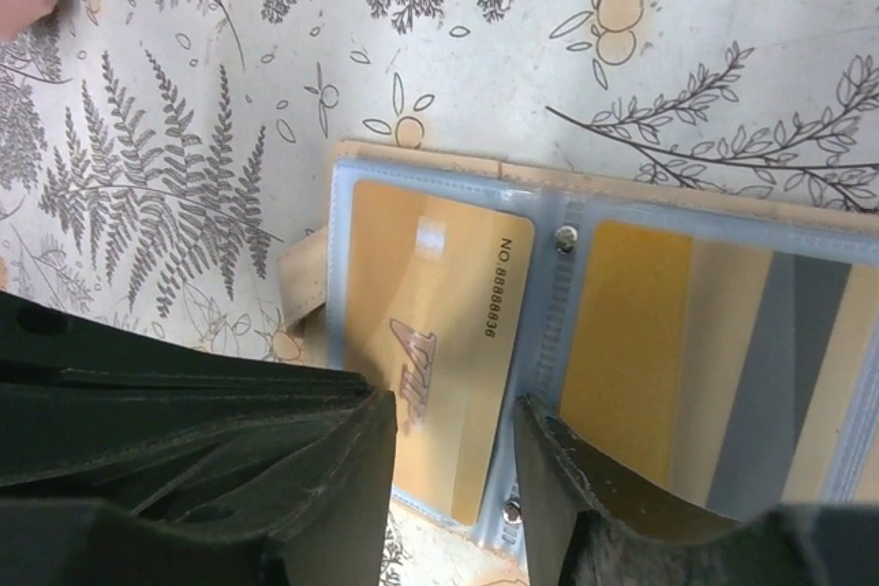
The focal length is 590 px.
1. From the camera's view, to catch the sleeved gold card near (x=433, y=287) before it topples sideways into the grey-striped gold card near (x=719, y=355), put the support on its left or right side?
right
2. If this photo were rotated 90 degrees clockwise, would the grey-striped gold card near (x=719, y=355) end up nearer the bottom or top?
bottom
